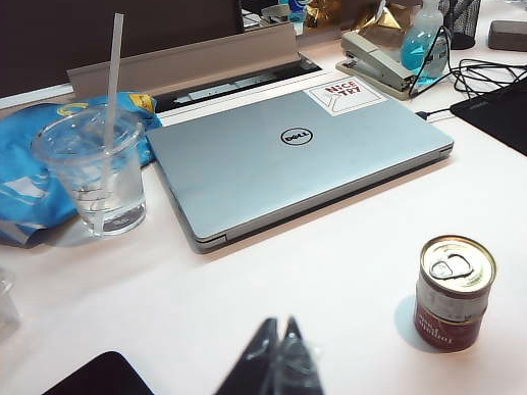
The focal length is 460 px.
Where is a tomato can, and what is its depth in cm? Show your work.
Position in the image: (458, 267)
Opposite edges: (441, 348), (463, 237)
Size in the image = sqrt((463 - 441)**2 + (348 - 237)**2) = 113 px
True size ~ 8.6 cm
Distance = focal length * true size / size in the image = 460 * 8.6 / 113 = 35.0 cm
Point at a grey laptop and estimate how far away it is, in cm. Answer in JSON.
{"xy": [246, 167], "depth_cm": 52.3}
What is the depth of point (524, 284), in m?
0.408
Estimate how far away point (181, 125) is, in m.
0.600
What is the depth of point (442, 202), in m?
0.498
